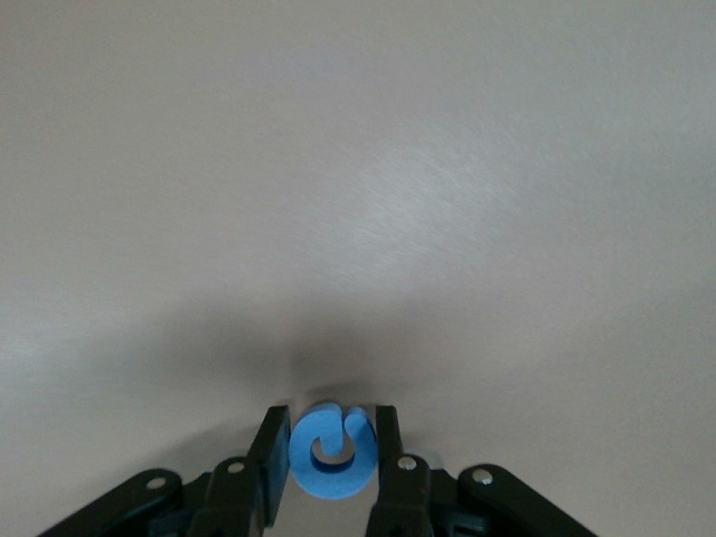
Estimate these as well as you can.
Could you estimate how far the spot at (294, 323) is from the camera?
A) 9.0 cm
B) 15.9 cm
B)
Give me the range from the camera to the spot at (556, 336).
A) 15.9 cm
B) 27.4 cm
A)
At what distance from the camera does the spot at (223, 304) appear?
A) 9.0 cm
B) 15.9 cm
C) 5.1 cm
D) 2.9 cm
B)
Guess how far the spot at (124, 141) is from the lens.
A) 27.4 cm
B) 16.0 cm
B)
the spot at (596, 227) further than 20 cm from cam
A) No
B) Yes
A)
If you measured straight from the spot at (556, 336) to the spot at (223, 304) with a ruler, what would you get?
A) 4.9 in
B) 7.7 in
A)
